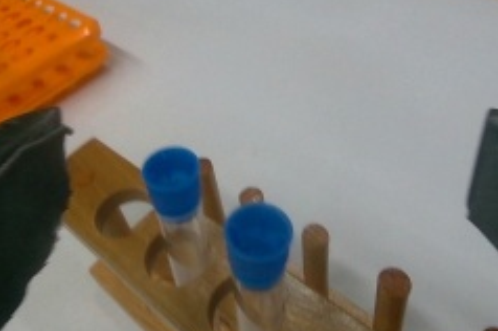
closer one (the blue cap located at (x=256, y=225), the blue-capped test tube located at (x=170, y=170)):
blue cap
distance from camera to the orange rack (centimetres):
35
